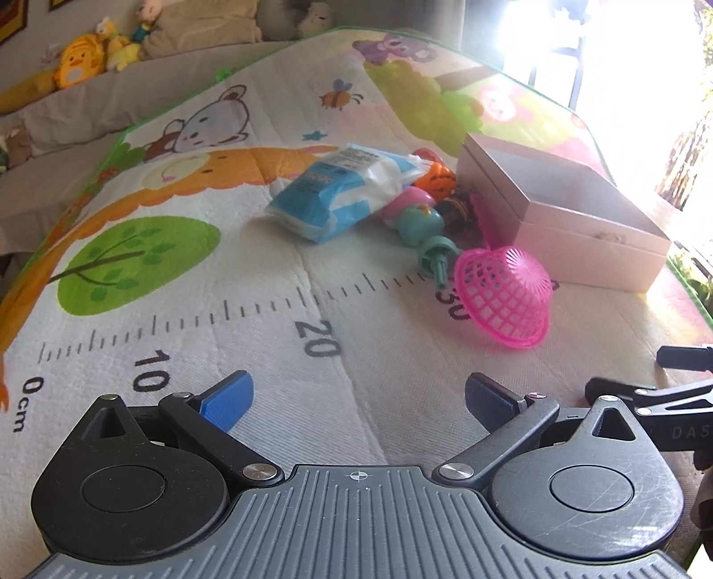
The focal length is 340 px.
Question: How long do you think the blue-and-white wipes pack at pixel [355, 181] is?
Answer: 114 mm

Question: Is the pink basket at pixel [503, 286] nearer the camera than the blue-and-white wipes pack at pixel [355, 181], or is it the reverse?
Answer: The pink basket

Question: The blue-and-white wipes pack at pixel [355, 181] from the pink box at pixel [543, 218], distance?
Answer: 148 mm

